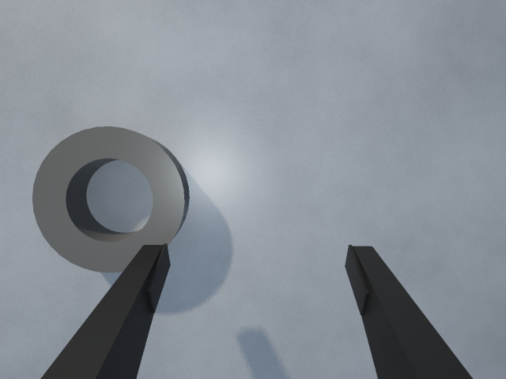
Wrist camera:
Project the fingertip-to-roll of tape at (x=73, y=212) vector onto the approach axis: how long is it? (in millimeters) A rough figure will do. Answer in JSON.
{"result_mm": 19}
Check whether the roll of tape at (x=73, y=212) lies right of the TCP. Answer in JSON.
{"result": false}
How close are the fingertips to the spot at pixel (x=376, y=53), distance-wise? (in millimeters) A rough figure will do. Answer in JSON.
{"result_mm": 106}
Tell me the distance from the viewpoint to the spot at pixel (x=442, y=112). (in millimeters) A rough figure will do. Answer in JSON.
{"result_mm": 156}
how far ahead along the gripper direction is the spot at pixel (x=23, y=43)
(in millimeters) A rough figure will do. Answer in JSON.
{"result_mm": 60}
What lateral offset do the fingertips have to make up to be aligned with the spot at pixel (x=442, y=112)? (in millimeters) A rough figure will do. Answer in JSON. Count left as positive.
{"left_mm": -85}
